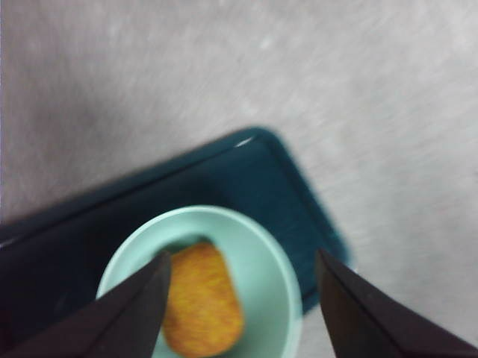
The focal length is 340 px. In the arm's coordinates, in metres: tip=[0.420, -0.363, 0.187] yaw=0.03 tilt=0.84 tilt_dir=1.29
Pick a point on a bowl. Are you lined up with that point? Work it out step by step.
Bowl: at (278, 263)
Where the gripper would land if it went straight down: (191, 293)
Gap right in the image ≈ 0.057 m
Gap up in the image ≈ 0.019 m
Image right, in the arm's axes = (cos(yaw), sin(yaw)) = (cos(0.03), sin(0.03)) = (1.000, 0.030)
Image up, in the arm's axes = (-sin(yaw), cos(yaw)) = (-0.030, 1.000)
Move = gap right × image right + gap up × image up = 0.057 × (1.000, 0.030) + 0.019 × (-0.030, 1.000) = (0.056, 0.021) m
New position = tip + move = (0.420, -0.363) + (0.056, 0.021) = (0.476, -0.342) m
Length of the move = √(0.056² + 0.021²) = 0.060 m
Lined up (within 0.02 m)? 0.060 ≥ 0.02, so no
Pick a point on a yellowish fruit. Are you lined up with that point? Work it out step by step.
Yellowish fruit: at (202, 298)
Where the gripper would land if it went straight down: (191, 293)
Gap right in the image ≈ 0.007 m
Gap up in the image ≈ -0.003 m
Image right, in the arm's axes = (cos(yaw), sin(yaw)) = (cos(0.03), sin(0.03)) = (1.000, 0.030)
Image up, in the arm's axes = (-sin(yaw), cos(yaw)) = (-0.030, 1.000)
Move = gap right × image right + gap up × image up = 0.007 × (1.000, 0.030) + (-0.003) × (-0.030, 1.000) = (0.007, -0.003) m
New position = tip + move = (0.420, -0.363) + (0.007, -0.003) = (0.427, -0.366) m
Length of the move = √(0.007² + (-0.003)²) = 0.008 m
Lined up (within 0.02 m)? 0.008 < 0.02, so yes
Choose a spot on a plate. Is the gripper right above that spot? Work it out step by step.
Plate: at (283, 179)
Where the gripper would land if it went straight down: (191, 293)
Gap right in the image ≈ 0.084 m
Gap up in the image ≈ 0.107 m
Image right, in the arm's axes = (cos(yaw), sin(yaw)) = (cos(0.03), sin(0.03)) = (1.000, 0.030)
Image up, in the arm's axes = (-sin(yaw), cos(yaw)) = (-0.030, 1.000)
Move = gap right × image right + gap up × image up = 0.084 × (1.000, 0.030) + 0.107 × (-0.030, 1.000) = (0.081, 0.110) m
New position = tip + move = (0.420, -0.363) + (0.081, 0.110) = (0.501, -0.253) m
Length of the move = √(0.081² + 0.110²) = 0.137 m
Lined up (within 0.02 m)? 0.137 ≥ 0.02, so no
